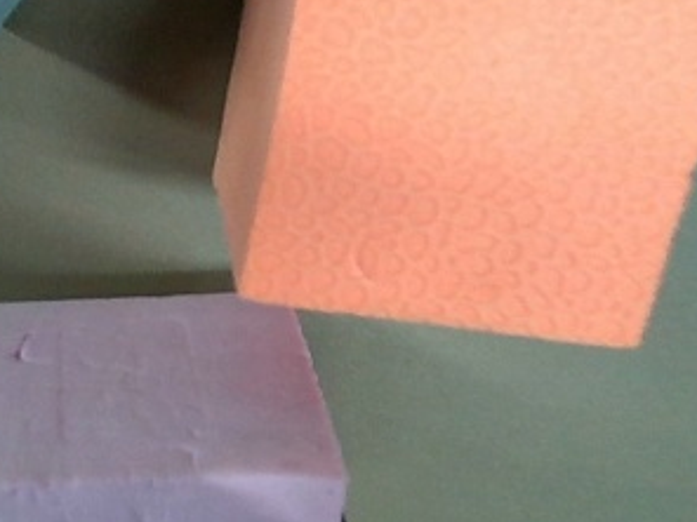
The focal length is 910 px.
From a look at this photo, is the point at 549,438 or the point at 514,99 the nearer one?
the point at 514,99

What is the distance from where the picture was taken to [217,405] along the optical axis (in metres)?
0.142

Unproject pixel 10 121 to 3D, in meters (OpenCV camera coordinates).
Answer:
(-0.065, -0.027, 0.166)

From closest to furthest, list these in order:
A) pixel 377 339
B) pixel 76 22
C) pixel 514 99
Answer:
1. pixel 514 99
2. pixel 76 22
3. pixel 377 339

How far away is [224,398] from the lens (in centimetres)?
14.4

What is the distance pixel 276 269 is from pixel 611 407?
0.115 m

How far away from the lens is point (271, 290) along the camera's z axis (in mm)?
126

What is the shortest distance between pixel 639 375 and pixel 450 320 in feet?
0.306

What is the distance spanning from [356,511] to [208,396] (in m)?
0.080

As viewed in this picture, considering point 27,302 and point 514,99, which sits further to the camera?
point 27,302

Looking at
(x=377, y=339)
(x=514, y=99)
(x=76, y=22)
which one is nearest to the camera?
(x=514, y=99)

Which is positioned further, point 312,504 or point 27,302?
point 27,302

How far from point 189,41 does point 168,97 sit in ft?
0.038

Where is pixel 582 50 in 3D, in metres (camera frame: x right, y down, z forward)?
(0.030, -0.027, 0.122)

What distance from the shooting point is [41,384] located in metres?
0.144

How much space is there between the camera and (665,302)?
206 millimetres

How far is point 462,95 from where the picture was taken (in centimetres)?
12.1

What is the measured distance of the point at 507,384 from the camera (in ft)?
0.679

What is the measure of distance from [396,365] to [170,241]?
0.056 metres

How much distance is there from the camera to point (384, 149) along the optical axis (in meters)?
0.122

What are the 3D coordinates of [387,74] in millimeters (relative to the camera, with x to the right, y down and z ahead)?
(5, -24, 118)

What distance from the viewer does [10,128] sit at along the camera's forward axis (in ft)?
0.548
